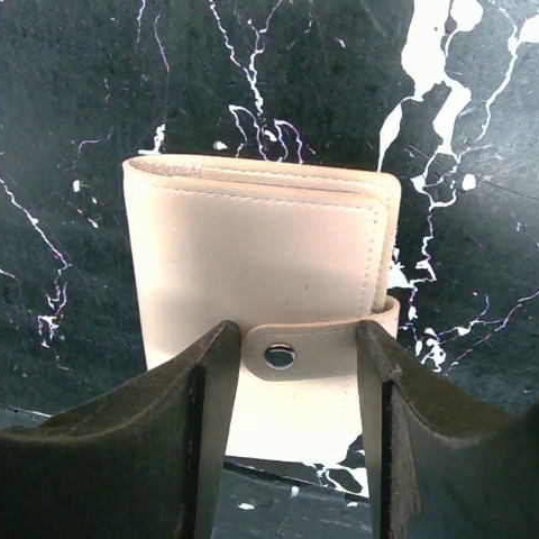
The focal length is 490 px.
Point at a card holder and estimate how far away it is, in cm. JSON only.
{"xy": [262, 235], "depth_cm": 13.7}
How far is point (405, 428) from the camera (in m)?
0.07
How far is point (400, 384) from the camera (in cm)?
9.2
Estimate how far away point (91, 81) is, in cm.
13.7
